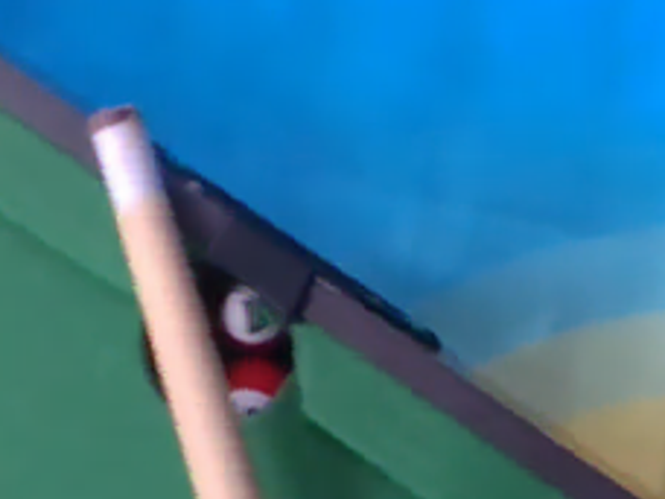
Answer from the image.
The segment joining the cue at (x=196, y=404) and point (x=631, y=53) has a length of 16.5 cm.
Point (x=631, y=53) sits 34.5 cm from the camera.
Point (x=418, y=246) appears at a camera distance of 34.7 cm.
